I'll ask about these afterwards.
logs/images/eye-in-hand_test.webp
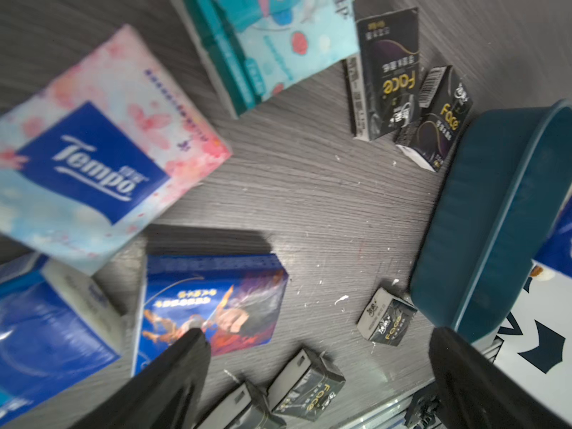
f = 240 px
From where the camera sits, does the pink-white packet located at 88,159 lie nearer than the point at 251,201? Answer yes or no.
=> Yes
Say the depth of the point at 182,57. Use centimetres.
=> 11.4 centimeters
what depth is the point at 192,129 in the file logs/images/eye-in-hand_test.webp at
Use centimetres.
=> 9.9 centimeters
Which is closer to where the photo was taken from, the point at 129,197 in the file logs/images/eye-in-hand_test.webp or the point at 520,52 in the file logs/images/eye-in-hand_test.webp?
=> The point at 129,197 in the file logs/images/eye-in-hand_test.webp
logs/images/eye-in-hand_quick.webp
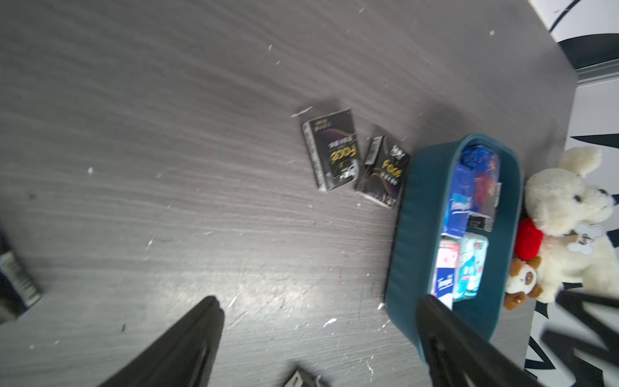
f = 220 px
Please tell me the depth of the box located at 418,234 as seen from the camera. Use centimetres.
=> 23.3 centimeters
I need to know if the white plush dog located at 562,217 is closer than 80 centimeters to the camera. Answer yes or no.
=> Yes
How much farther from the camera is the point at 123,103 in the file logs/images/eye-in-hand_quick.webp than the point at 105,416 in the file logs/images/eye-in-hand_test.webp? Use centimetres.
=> 8.0 centimeters
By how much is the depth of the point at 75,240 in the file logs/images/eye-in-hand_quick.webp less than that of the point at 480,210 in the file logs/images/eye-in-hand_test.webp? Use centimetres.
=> 4.6 centimeters
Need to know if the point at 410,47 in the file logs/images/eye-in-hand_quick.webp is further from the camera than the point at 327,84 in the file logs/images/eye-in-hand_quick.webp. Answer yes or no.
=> Yes
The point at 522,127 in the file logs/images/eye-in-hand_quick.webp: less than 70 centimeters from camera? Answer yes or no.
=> Yes
